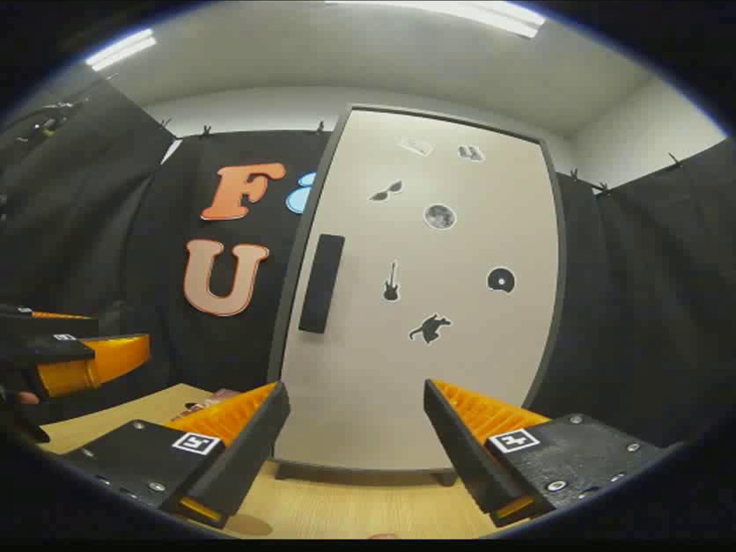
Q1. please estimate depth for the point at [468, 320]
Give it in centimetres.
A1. 35.2 cm

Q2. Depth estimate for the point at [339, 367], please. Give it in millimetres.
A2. 347 mm

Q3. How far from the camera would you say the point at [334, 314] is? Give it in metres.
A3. 0.357 m

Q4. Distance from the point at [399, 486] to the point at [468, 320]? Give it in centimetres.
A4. 52.4 cm

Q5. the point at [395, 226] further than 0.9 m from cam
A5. No

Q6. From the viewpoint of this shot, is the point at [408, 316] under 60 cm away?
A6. Yes

